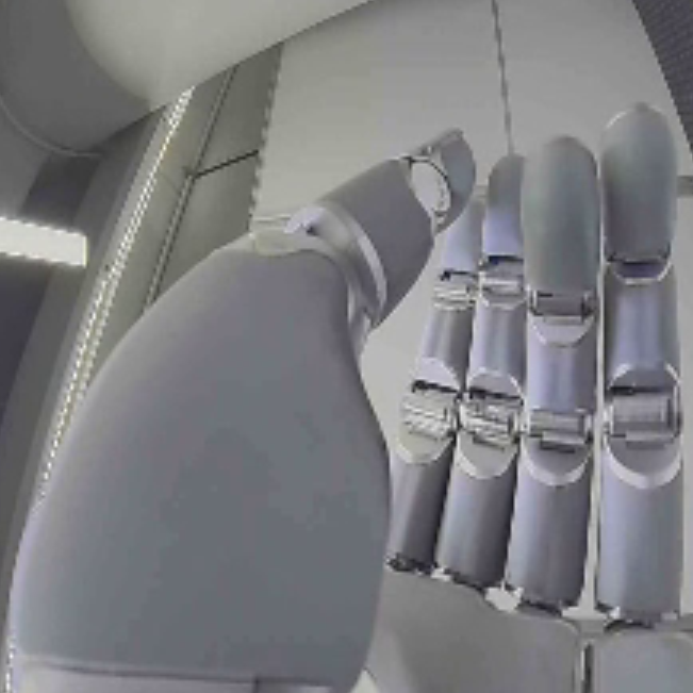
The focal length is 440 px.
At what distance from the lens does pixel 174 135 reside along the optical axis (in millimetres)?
1924

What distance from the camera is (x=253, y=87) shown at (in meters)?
1.997

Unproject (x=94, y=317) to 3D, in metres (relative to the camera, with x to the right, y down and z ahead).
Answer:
(-0.974, -0.081, 1.513)

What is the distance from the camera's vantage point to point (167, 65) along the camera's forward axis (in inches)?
55.93

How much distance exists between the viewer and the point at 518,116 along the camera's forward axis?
1.126 meters

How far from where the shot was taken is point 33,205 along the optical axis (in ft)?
5.395

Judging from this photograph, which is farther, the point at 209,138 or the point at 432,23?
the point at 209,138

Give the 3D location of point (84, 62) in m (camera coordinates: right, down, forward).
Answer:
(-1.038, -0.884, 1.384)

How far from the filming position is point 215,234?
5.819 feet

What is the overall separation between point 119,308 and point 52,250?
0.428 m

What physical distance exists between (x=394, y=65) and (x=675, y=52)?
1177mm

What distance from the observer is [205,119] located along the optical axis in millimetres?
2048

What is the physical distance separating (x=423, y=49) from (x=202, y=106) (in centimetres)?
123.0

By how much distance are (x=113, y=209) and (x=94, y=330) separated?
0.406 m

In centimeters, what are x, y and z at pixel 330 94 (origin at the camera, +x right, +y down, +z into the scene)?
(-5.9, -72.3, 145.0)

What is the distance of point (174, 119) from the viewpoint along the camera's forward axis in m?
1.792

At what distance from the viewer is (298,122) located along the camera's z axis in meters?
1.467

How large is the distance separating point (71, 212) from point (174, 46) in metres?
0.898

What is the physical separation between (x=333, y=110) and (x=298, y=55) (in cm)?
38.0

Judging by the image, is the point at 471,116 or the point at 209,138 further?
the point at 209,138
